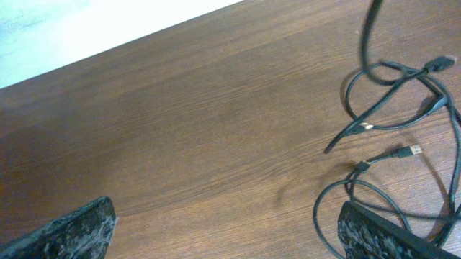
Q: how much further forward from the fingertips to the small plug @ 410,150
[centimetres] Number only.
A: 25.4
Q: left or right for the small plug @ 410,150
A: right
